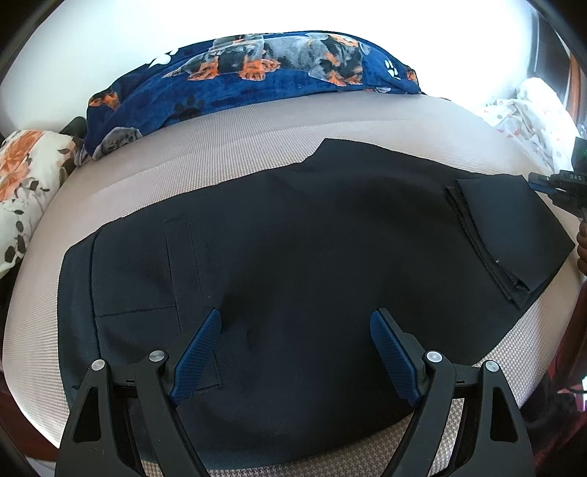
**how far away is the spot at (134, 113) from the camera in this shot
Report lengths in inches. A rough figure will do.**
I'd estimate 12 in.

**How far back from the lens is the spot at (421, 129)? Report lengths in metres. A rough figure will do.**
I'd estimate 0.30 m.

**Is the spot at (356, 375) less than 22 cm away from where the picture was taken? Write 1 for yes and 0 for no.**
1

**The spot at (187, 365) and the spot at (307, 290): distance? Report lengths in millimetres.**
Roughly 80 mm in a straight line.

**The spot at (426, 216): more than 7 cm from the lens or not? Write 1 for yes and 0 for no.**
1

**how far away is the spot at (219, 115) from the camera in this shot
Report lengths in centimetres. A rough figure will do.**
Estimated at 35 cm.

